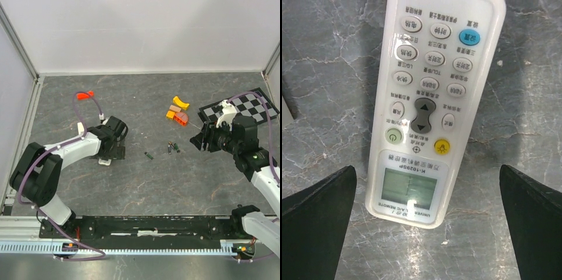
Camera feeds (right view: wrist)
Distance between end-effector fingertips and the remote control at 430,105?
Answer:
approximately 1.9 inches
